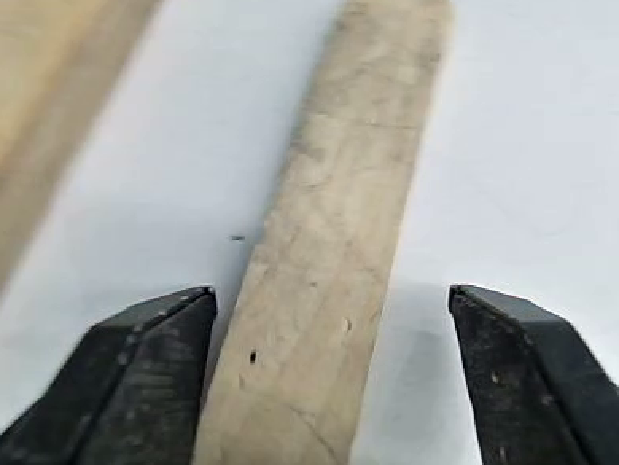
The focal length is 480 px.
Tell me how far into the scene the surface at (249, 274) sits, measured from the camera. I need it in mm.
97 millimetres.

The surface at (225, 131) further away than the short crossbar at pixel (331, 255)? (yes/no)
Yes.

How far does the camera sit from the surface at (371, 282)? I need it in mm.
98 millimetres.

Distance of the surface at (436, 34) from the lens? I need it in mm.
126 millimetres.

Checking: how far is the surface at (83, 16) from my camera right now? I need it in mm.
116 millimetres.

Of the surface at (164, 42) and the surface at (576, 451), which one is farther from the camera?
The surface at (164, 42).

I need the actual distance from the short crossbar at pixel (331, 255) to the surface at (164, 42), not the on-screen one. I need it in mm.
77 millimetres.

